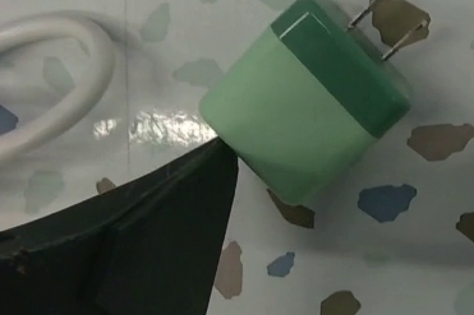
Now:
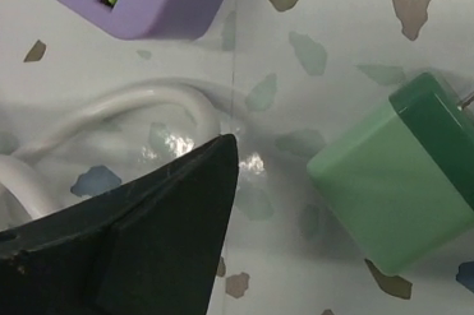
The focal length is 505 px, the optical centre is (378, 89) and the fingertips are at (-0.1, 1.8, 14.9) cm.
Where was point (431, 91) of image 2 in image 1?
[310, 13]
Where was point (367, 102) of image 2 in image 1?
[259, 28]
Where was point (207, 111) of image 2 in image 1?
[102, 43]
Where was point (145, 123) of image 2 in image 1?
[38, 57]
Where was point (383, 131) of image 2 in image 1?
[269, 58]
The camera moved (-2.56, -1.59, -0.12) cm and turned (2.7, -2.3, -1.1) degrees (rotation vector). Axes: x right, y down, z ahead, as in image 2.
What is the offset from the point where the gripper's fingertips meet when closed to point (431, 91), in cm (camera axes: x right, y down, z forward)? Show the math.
Same point in image 1: (310, 13)
Lens distortion: small
With the camera's turn undone = (310, 13) rotated by (-2.7, 2.3, 1.1) degrees = (332, 36)
Disparity in x = 332 - 431 = -99 px
Pixels from centre = 332 - 378 = -46 px
Depth = (focal length * move right - pixels from centre * move ahead) / disparity = (505 * (-2.56) - (-46) * (-0.12)) / (-99) = (-1292.8 - 5.52) / (-99) = -1298.32 / (-99) = 13.1 cm
Right of the camera = (x - centre x) * depth / focal length = (431 - 378) * 13.1 / 505 = 1.4 cm
Down from the camera = (y - centre y) * depth / focal length = (91 - 89) * 13.1 / 505 = 0.1 cm
From the fingertips = (right, down, depth) - fingertips = (1.4, 0.1, 13.1) - (-0.1, 1.8, 14.9) = (1.5, -1.7, -1.8) cm
Is that point where the fingertips would close? no
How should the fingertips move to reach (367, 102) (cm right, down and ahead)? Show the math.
Same point in image 1: (259, 28)
Lens distortion: small
With the camera's turn undone = (259, 28) rotated by (-2.7, 2.3, 1.1) degrees = (282, 50)
Disparity in x = 282 - 367 = -85 px
Pixels from centre = 282 - 378 = -96 px
Depth = (focal length * move right - pixels from centre * move ahead) / disparity = (505 * (-2.56) - (-96) * (-0.12)) / (-85) = (-1292.8 - 11.52) / (-85) = -1304.32 / (-85) = 15.3 cm
Right of the camera = (x - centre x) * depth / focal length = (367 - 378) * 15.3 / 505 = -0.3 cm
Down from the camera = (y - centre y) * depth / focal length = (102 - 89) * 15.3 / 505 = 0.4 cm
From the fingertips = (right, down, depth) - fingertips = (-0.3, 0.4, 15.3) - (-0.1, 1.8, 14.9) = (-0.2, -1.4, 0.4) cm
Is that point where the fingertips would close? maybe
